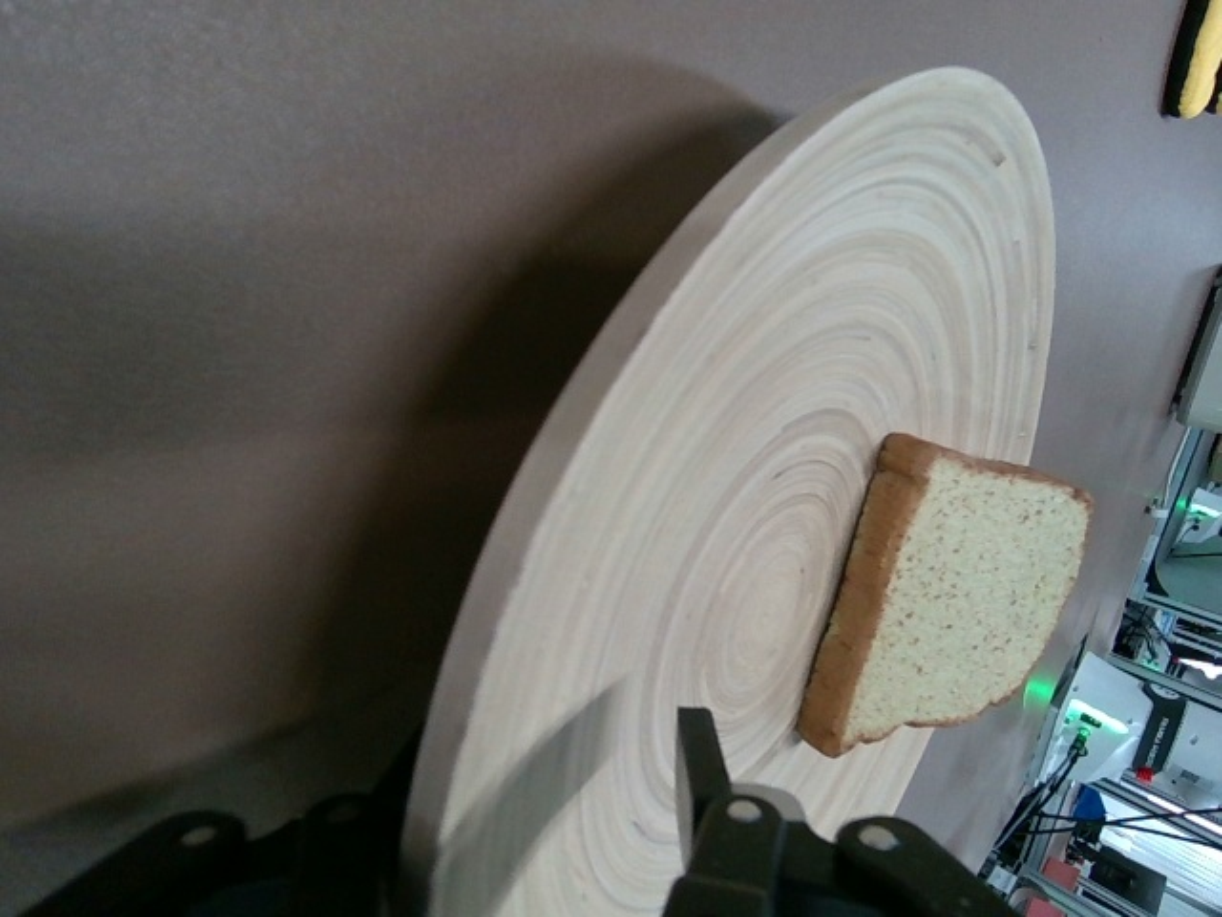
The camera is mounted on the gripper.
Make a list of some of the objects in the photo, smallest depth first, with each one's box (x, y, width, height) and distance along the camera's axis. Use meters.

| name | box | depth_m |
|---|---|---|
| round wooden board | [405, 69, 649, 848] | 0.168 |
| bread slice | [798, 434, 294, 323] | 0.269 |

